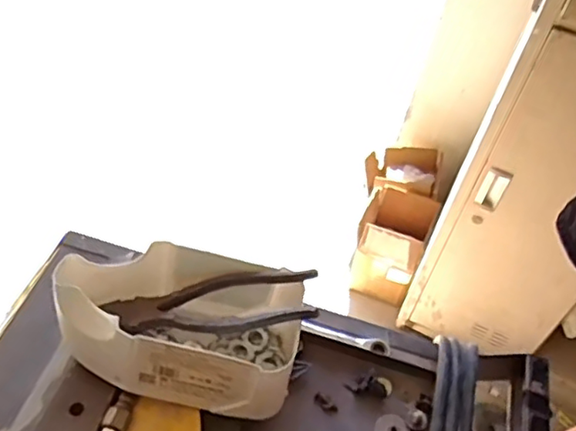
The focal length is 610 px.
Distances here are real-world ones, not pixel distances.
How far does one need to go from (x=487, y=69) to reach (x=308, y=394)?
1.25m

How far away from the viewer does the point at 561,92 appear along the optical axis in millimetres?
962

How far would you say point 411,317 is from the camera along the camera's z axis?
1.55m

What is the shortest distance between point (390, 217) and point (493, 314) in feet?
1.28

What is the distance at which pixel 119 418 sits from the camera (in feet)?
1.49

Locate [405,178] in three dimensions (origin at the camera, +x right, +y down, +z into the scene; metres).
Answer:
(0.320, -0.101, 1.664)

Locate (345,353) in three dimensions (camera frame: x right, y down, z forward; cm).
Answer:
(5.0, 12.0, 53.0)

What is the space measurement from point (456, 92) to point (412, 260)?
466 mm

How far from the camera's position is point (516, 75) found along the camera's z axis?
100.2 centimetres

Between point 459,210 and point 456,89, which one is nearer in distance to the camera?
point 459,210

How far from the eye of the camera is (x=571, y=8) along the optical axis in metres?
0.87

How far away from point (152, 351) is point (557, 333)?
119.8 cm

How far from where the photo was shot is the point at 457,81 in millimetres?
1593

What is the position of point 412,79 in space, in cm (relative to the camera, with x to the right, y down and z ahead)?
(33.9, -37.2, 166.3)

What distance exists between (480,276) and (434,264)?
0.10 metres

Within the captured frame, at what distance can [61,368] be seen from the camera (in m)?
0.48

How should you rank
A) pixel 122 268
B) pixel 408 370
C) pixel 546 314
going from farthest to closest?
pixel 546 314 → pixel 408 370 → pixel 122 268

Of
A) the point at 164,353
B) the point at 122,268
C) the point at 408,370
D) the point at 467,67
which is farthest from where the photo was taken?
the point at 467,67

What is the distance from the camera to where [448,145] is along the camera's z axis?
5.640ft

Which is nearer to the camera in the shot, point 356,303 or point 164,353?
point 164,353

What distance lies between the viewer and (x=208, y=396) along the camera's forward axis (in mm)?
440

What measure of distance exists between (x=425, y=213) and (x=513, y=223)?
429 mm

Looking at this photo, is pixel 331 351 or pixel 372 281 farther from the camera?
pixel 372 281
